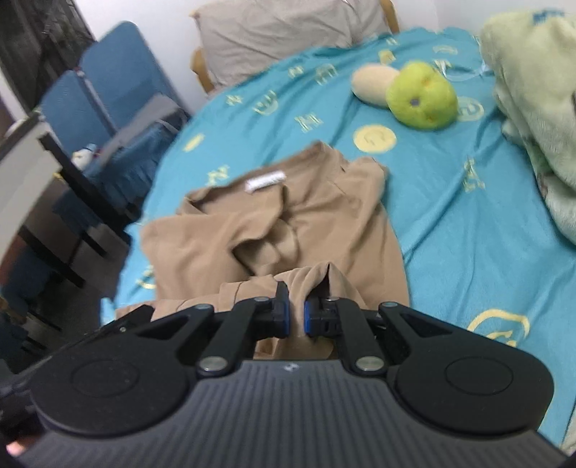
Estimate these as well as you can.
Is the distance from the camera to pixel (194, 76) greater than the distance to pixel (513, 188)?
Yep

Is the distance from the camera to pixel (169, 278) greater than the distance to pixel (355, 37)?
Nope

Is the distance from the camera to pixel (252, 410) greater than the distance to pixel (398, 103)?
Nope

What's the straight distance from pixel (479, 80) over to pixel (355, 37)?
50 cm

